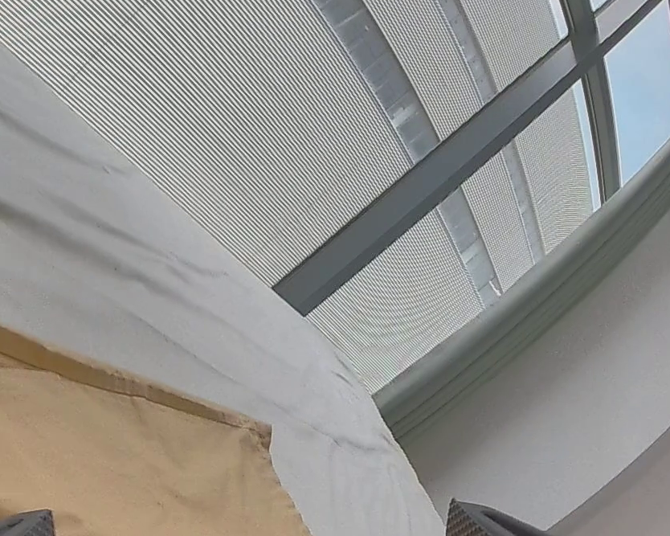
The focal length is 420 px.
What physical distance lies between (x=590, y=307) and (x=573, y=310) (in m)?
0.094

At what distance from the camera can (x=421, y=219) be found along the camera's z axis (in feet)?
5.165

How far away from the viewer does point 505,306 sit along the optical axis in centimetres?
188.9

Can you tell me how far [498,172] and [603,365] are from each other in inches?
44.14

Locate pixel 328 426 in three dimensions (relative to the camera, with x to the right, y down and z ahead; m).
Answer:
(-0.006, 0.308, 0.786)

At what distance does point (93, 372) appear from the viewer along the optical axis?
288 millimetres

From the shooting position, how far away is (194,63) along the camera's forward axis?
3.425 ft

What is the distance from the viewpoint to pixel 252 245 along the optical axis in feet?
4.710

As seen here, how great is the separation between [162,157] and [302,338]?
0.667 meters

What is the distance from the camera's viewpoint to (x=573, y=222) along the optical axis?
2.034 metres

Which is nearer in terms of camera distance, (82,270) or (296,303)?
(82,270)

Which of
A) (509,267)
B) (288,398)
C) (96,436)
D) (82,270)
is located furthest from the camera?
(509,267)

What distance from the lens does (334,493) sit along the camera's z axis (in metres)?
0.562

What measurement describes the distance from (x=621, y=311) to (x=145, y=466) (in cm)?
241.4

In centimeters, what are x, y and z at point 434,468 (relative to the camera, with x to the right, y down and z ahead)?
(53.2, 98.9, 198.2)

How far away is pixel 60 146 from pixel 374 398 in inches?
66.49

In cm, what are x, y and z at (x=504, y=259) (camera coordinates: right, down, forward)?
(77.8, -4.4, 190.6)

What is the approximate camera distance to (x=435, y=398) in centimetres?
199.7

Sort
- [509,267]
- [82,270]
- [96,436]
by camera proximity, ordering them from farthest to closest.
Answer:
[509,267], [82,270], [96,436]

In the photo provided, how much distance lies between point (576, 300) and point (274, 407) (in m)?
2.058

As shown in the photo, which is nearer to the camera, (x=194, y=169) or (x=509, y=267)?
(x=194, y=169)

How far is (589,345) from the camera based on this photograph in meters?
2.010

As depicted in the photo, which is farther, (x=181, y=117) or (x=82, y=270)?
(x=181, y=117)
